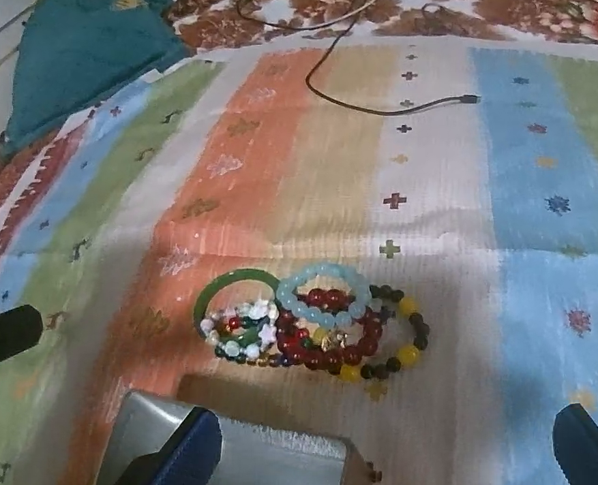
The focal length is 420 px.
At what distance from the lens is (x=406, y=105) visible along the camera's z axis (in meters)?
0.45

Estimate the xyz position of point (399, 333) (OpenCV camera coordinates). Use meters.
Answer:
(0.067, 0.061, 0.272)

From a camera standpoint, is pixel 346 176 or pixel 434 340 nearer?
pixel 434 340

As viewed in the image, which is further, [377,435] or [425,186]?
[425,186]

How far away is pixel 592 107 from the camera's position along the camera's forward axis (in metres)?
0.39

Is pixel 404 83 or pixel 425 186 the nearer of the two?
pixel 425 186

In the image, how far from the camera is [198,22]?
2.604 feet

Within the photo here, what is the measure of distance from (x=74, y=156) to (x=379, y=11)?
1.809 ft

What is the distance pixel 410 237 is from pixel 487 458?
17.7cm

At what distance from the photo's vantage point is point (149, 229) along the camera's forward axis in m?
0.41

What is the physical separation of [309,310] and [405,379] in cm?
7.9

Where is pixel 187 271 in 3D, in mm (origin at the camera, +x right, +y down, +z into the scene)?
(-98, 23, 358)

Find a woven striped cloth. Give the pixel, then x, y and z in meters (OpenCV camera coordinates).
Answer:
(566, 207), at (0.220, -0.036, 0.300)

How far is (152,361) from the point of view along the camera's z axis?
0.30m

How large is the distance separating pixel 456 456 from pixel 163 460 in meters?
0.19

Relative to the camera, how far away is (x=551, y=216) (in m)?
0.30

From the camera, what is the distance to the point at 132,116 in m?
0.61

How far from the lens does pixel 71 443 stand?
27.0cm
